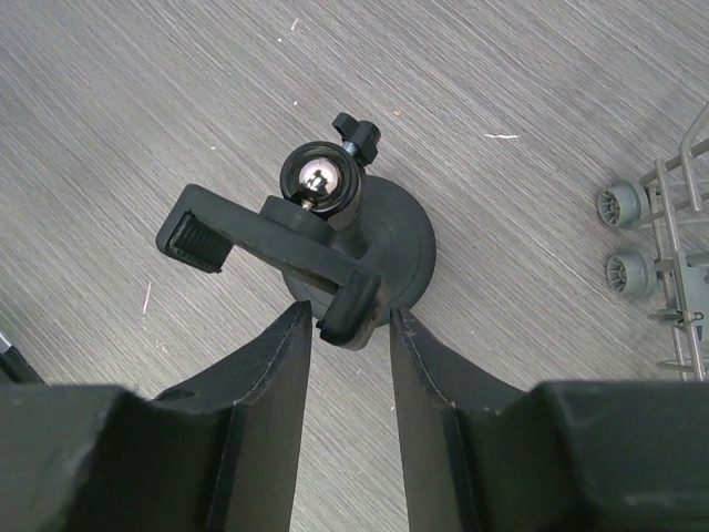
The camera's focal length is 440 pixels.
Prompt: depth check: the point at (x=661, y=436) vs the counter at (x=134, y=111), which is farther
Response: The counter at (x=134, y=111).

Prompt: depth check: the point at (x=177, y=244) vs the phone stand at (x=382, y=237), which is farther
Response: The phone stand at (x=382, y=237).

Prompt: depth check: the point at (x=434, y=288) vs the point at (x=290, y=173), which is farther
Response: The point at (x=434, y=288).

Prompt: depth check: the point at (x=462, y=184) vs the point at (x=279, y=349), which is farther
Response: The point at (x=462, y=184).

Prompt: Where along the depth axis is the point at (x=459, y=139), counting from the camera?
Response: About 32.4 centimeters.

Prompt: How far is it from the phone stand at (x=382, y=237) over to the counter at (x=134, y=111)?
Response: About 22.7 centimeters.

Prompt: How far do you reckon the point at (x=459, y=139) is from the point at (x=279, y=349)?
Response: About 26.7 centimeters.

